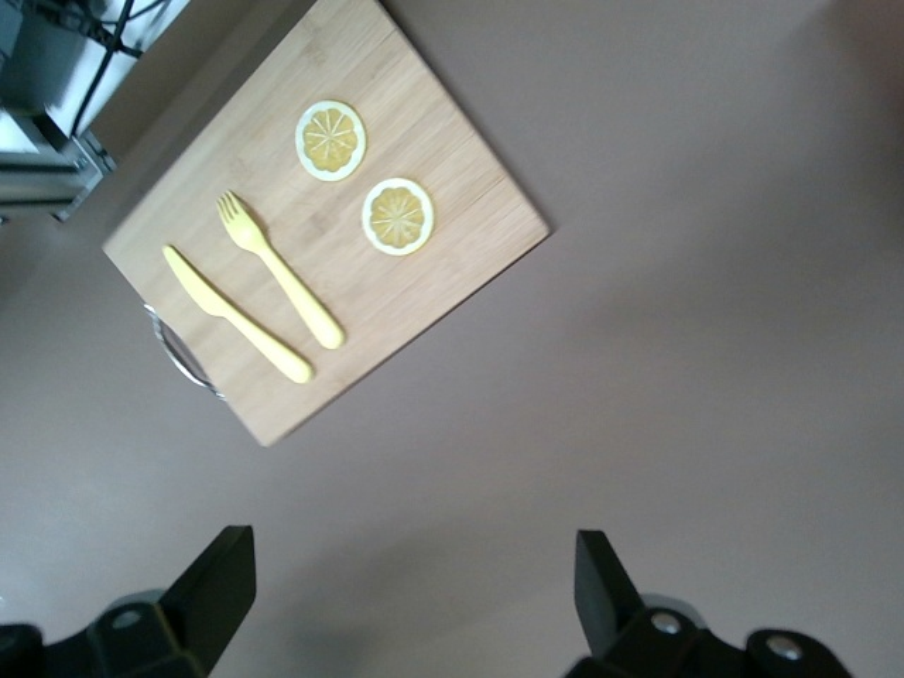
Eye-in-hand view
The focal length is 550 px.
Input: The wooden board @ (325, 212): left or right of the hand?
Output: left
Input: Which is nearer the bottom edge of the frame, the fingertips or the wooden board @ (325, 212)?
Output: the fingertips
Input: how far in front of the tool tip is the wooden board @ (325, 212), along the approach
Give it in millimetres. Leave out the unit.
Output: 302
